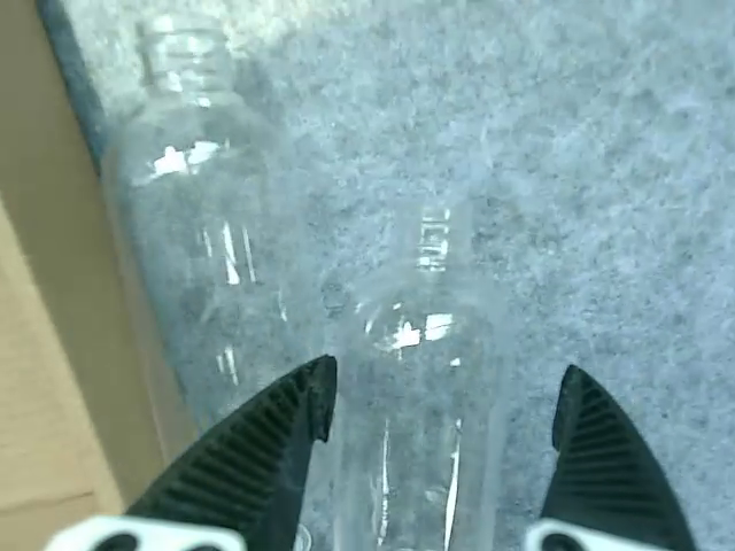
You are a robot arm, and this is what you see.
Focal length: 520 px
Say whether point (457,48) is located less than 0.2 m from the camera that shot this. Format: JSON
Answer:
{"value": true}
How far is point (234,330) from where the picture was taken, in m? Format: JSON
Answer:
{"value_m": 0.147}
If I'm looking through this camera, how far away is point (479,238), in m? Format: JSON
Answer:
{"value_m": 0.138}
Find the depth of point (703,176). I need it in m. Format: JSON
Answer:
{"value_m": 0.132}
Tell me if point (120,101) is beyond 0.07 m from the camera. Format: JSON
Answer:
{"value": true}
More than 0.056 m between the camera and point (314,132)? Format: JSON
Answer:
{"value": true}
